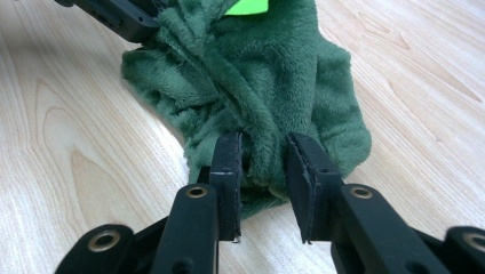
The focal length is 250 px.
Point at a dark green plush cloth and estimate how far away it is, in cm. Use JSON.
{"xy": [246, 74], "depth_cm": 12.6}
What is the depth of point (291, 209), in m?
0.153
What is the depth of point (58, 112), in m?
0.176
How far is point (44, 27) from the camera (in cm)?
21.5
